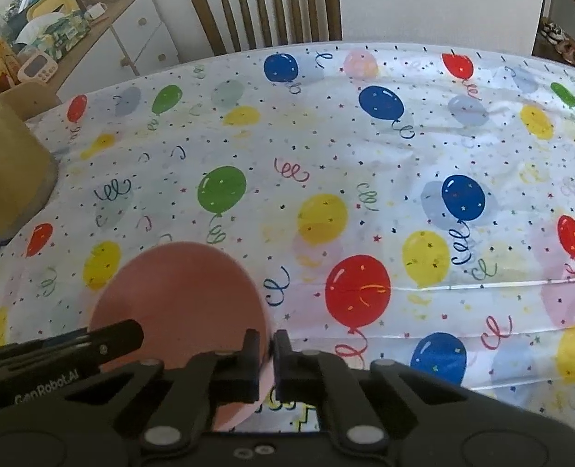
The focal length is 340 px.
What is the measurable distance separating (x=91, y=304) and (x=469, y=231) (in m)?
0.311

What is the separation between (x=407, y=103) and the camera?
1.046 feet

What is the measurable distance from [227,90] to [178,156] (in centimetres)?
10.8

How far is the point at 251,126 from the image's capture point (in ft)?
1.083

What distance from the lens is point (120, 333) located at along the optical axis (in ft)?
0.510

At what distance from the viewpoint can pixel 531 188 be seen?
247 mm

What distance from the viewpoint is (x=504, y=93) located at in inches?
12.33

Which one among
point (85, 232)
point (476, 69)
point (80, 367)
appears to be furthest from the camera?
point (476, 69)

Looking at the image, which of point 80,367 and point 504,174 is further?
point 504,174

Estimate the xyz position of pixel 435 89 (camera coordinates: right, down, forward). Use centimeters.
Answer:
(16.2, -15.8, 32.6)

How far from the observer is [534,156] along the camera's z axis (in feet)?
0.866

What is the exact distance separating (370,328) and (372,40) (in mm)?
1061

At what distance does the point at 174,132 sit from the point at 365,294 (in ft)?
0.856

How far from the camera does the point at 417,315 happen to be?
0.212 m

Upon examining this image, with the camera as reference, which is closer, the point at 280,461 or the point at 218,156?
the point at 280,461

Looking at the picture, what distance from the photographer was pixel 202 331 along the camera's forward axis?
6.96 inches

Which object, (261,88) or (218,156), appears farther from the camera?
(261,88)

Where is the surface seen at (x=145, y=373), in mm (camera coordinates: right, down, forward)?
(-37, 36, 79)

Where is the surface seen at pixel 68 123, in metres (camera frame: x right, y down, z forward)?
(-0.311, -0.165, 0.404)

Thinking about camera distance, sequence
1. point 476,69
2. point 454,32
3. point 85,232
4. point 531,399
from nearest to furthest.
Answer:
point 531,399
point 85,232
point 476,69
point 454,32

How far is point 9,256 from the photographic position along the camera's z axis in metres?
0.293

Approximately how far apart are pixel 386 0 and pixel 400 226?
0.963 meters

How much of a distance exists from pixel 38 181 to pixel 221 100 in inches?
9.31
